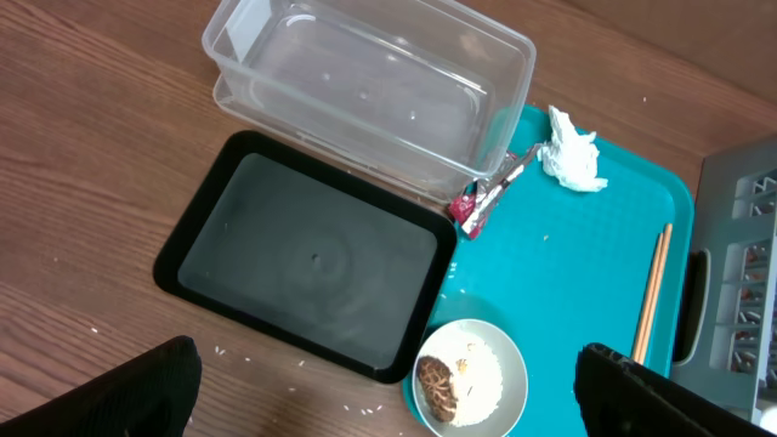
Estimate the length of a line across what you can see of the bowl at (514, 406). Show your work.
True size: about 12.2 cm
Opposite edges: (413, 378), (527, 378)
Size in pixels = 527 - 413 = 114 px
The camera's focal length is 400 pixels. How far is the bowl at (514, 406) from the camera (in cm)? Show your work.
Depth = focal length * true size / size in pixels = 400 * 12.2 / 114 = 42.8 cm
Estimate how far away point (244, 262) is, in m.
0.418
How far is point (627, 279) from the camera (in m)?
0.499
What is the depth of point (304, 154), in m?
0.455
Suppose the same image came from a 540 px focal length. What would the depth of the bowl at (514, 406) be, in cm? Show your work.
Depth = focal length * true size / size in pixels = 540 * 12.2 / 114 = 57.8 cm
